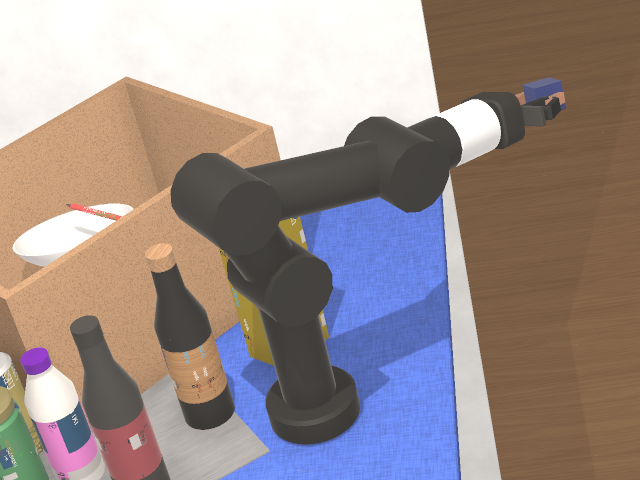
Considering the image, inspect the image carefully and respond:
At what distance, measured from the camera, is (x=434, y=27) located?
4219 millimetres

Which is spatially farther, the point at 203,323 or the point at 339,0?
the point at 339,0

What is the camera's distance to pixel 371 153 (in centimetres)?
139.8

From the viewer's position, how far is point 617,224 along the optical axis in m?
3.17

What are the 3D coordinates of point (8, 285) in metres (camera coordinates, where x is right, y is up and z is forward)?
(-0.414, -0.060, 1.812)

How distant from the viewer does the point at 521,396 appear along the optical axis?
2.75 m

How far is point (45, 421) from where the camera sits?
1462mm

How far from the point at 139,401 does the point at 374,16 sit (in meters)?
0.71

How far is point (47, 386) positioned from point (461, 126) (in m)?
0.52

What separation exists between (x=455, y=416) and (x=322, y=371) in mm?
158

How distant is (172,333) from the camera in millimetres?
1486

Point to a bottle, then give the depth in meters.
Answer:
[188,345], 1.495 meters

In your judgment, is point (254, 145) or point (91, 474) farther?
point (254, 145)

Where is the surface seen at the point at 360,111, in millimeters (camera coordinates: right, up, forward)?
(59, 186, 1971)

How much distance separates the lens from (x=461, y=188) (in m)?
3.43

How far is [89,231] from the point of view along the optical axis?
1783 mm

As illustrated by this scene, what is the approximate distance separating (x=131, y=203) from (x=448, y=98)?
2.04 meters

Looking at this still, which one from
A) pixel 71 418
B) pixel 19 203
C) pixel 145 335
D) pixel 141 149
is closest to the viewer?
pixel 71 418
